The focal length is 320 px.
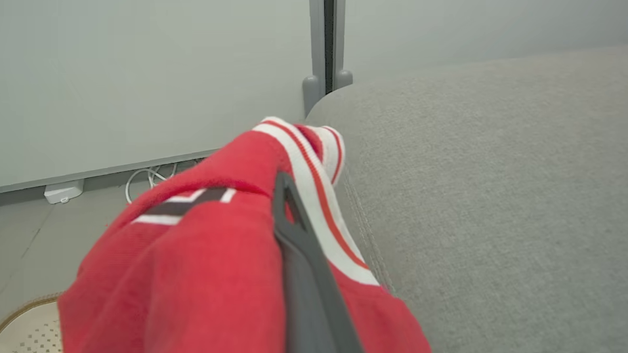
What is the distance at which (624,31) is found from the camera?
872mm

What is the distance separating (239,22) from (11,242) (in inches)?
30.58

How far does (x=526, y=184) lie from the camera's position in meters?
0.282

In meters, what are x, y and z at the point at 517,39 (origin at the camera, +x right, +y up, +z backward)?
(0.496, 0.336, -0.820)

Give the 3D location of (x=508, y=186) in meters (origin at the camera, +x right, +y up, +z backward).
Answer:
(0.159, -0.008, -0.282)

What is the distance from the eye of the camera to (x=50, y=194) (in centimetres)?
79.1

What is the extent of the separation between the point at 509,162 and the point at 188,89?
25.26 inches

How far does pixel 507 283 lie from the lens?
0.738 ft

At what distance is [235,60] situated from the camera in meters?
0.691

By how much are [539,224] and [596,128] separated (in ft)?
0.506

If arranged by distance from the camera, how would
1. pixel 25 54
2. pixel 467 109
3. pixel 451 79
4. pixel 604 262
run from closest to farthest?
pixel 604 262, pixel 467 109, pixel 451 79, pixel 25 54

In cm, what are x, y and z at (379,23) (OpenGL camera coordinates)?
(14.4, 34.0, -71.8)

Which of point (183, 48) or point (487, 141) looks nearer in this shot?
point (487, 141)

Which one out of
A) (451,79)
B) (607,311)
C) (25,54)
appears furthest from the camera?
(25,54)

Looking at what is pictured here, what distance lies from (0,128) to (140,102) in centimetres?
34.3

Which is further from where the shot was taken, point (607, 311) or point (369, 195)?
point (369, 195)

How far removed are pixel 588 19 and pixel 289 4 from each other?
0.755 m

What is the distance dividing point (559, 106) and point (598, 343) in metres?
0.259

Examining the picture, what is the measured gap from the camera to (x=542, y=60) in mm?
481

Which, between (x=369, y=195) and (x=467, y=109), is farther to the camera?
(x=467, y=109)

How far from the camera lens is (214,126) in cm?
78.4

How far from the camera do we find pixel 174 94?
0.704 metres

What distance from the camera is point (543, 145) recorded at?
0.317 metres
